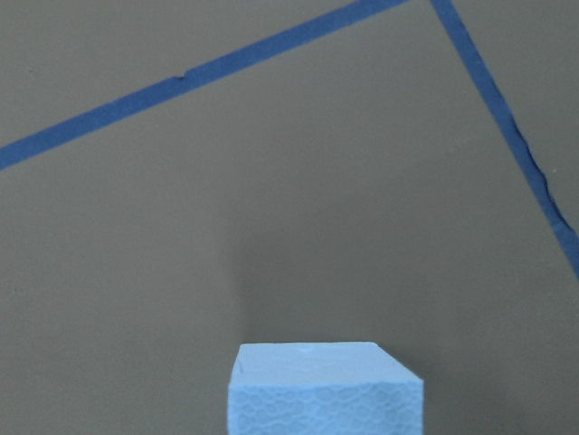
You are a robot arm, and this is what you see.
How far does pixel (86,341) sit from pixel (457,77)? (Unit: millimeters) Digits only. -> 220
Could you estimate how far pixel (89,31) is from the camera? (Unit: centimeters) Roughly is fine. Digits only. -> 21
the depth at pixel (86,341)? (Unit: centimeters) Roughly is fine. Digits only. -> 19
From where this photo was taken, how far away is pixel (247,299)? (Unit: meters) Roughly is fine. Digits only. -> 0.20
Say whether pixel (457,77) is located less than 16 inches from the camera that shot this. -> Yep
